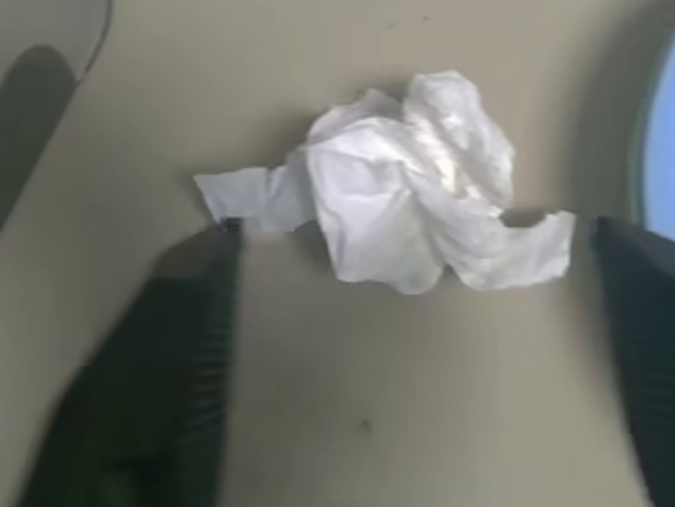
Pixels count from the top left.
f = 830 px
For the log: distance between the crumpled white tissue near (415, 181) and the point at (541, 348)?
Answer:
5.8 centimetres
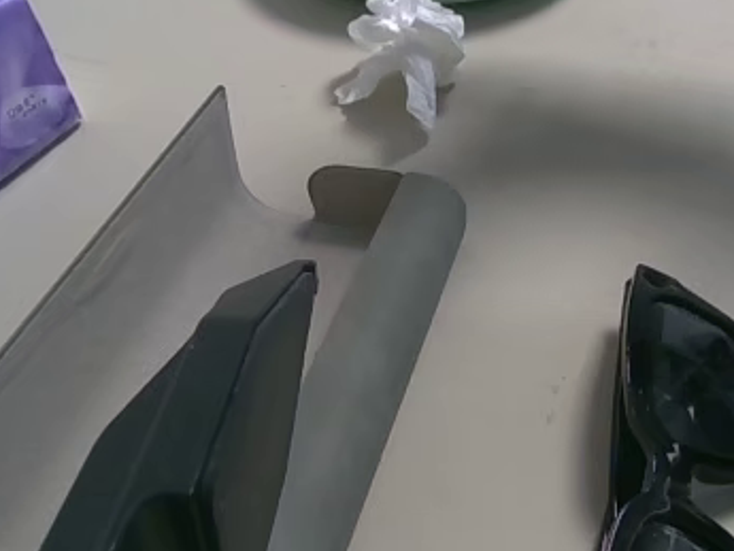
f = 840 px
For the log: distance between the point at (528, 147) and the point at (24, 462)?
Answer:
21.6 centimetres
